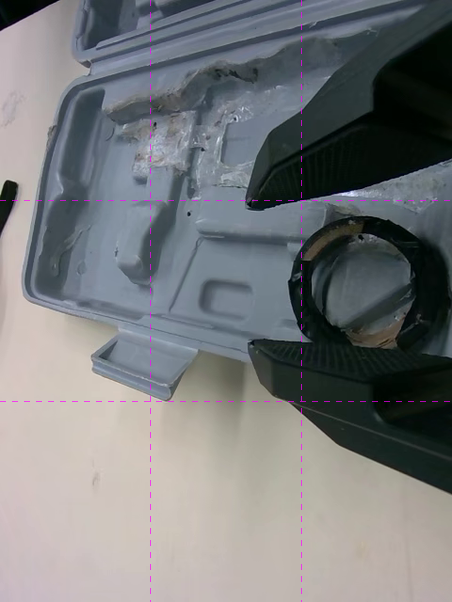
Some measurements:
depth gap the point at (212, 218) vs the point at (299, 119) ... 7 cm
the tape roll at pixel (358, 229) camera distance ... 11 cm
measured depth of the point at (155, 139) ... 17 cm
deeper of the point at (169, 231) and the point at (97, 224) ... the point at (97, 224)
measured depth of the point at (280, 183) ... 8 cm
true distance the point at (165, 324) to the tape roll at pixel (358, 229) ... 8 cm
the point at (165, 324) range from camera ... 14 cm
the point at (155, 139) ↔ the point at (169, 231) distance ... 5 cm
